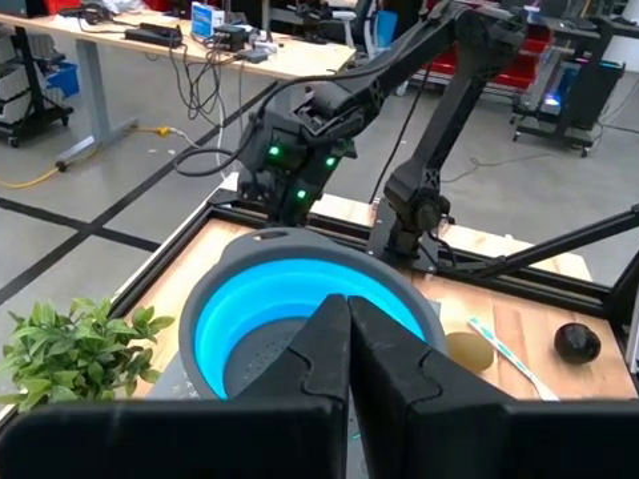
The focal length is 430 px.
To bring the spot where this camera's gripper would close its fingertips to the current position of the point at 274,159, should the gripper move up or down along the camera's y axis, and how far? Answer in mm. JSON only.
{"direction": "up", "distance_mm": 120}

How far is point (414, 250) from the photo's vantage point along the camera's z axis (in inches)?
30.38

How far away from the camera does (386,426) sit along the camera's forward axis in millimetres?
71

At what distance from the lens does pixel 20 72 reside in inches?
100.93

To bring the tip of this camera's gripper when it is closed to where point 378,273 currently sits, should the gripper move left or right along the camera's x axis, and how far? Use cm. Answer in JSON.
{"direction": "right", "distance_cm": 4.6}

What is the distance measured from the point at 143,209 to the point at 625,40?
12.536 ft

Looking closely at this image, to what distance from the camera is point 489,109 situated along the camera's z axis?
167.87 inches

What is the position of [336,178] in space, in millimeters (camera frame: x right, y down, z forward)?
(105, -387, 2772)

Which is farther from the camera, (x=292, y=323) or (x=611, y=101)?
(x=611, y=101)

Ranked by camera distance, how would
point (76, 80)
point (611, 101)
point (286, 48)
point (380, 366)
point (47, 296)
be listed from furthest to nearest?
point (611, 101)
point (76, 80)
point (286, 48)
point (47, 296)
point (380, 366)

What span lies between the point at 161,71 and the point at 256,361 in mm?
4260

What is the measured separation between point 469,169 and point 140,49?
225.0 cm

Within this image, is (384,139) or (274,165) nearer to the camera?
(274,165)

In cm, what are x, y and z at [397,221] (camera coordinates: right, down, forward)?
(13.5, -3.1, 75.5)

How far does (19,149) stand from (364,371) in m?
3.21

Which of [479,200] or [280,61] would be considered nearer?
[280,61]

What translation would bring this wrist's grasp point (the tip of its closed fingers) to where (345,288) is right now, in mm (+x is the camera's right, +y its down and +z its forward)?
(17, 25, 295)

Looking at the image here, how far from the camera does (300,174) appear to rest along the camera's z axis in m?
0.57

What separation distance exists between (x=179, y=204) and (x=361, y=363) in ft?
8.00

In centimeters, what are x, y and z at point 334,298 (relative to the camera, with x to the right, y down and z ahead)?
(0.4, 1.4, 10.4)

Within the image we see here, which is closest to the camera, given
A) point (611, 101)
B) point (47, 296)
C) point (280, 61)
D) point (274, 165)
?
point (274, 165)

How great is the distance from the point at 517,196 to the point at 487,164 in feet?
1.47

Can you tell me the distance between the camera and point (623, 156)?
146.97 inches

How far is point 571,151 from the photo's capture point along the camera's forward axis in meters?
3.67

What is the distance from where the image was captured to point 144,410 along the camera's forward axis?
3.4 cm

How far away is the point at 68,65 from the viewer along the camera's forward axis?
10.306 feet

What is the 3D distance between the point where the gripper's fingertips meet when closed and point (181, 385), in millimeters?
298
